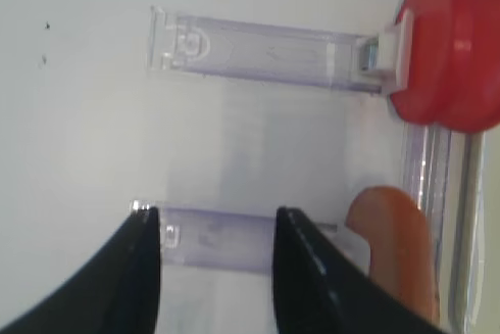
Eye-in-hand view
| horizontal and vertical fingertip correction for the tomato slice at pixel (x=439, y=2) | Right: 0.110 meters, up: 0.030 meters |
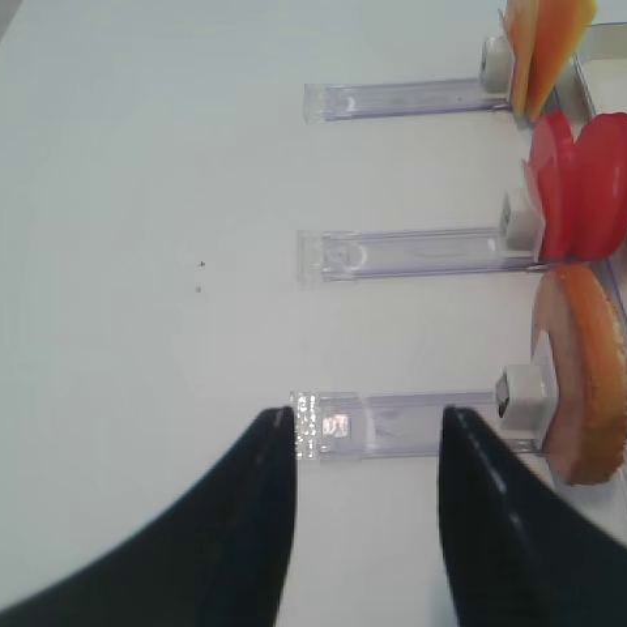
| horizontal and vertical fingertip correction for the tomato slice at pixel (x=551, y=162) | Right: 0.100 meters, up: 0.007 meters |
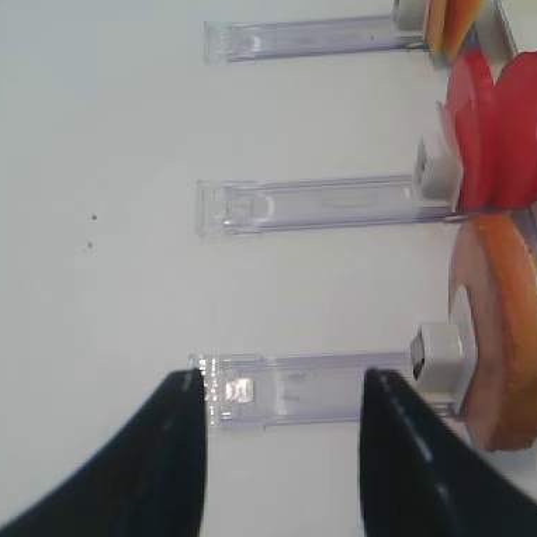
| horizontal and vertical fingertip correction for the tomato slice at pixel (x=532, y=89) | Right: 0.124 meters, up: 0.015 meters |
